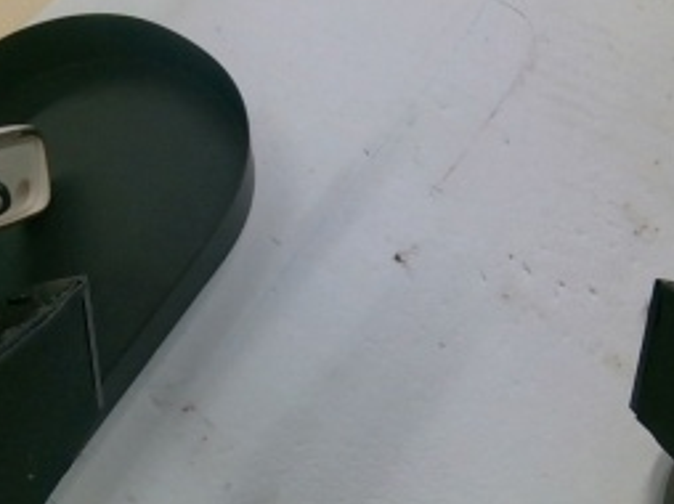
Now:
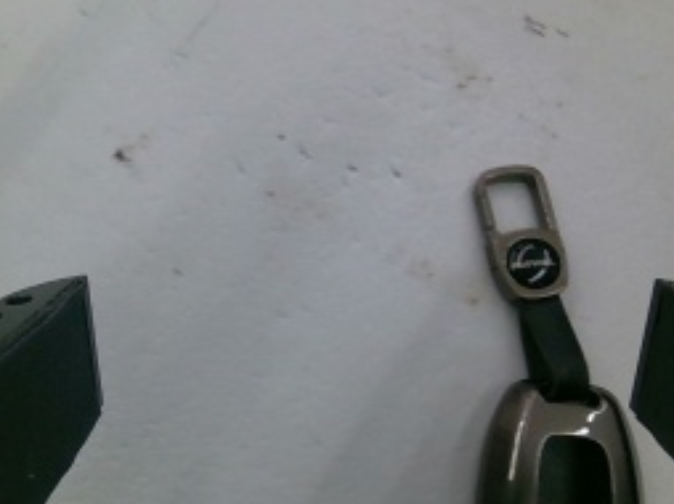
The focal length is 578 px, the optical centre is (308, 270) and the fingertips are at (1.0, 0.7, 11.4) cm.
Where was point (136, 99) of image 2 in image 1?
[407, 219]
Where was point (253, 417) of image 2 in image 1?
[499, 453]
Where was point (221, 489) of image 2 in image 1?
[479, 501]
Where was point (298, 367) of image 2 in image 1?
[529, 420]
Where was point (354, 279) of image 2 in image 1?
[566, 363]
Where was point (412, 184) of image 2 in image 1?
[604, 299]
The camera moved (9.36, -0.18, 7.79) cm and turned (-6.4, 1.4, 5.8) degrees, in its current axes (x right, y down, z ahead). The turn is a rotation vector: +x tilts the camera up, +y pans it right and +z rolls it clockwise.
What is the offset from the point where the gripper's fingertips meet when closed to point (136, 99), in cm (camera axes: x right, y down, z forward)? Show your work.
Same point in image 1: (407, 219)
Lens distortion: small
With the camera's turn undone = (407, 219) rotated by (6.4, -1.4, -5.8) degrees = (385, 144)
Parallax in x = 385 − 136 = 249 px
Pixels from centre = 385 − 308 = 77 px
Depth = (focal length × move right − pixels from centre × move ahead) / parallax = (578 × 9.36 − 77 × 7.79) / 249 = (5410.08 − 599.83) / 249 = 4810.25 / 249 = 19.3 cm
Right of the camera = (x − centre x) × depth / focal length = (136 − 308) × 19.3 / 578 = -5.7 cm
Down from the camera = (y − centre y) × depth / focal length = (99 − 270) × 19.3 / 578 = -5.7 cm
From the fingertips = (right, down, depth) − fingertips = (-5.7, -5.7, 19.3) − (1.0, 0.7, 11.4) = (-6.7, -6.4, 7.9) cm
Would closing now pinch that exact spot? no
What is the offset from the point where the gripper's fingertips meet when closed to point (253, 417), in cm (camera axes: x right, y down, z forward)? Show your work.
Same point in image 1: (499, 453)
Lens distortion: small
With the camera's turn undone = (499, 453) rotated by (6.4, -1.4, -5.8) degrees = (492, 364)
Parallax in x = 492 − 253 = 239 px
Pixels from centre = 492 − 308 = 184 px
Depth = (focal length × move right − pixels from centre × move ahead) / parallax = (578 × 9.36 − 184 × 7.79) / 239 = (5410.08 − 1433.36) / 239 = 3976.72 / 239 = 16.6 cm
Right of the camera = (x − centre x) × depth / focal length = (253 − 308) × 16.6 / 578 = -1.6 cm
Down from the camera = (y − centre y) × depth / focal length = (417 − 270) × 16.6 / 578 = 4.2 cm
From the fingertips = (right, down, depth) − fingertips = (-1.6, 4.2, 16.6) − (1.0, 0.7, 11.4) = (-2.6, 3.5, 5.2) cm
Would closing now pinch that exact spot? no
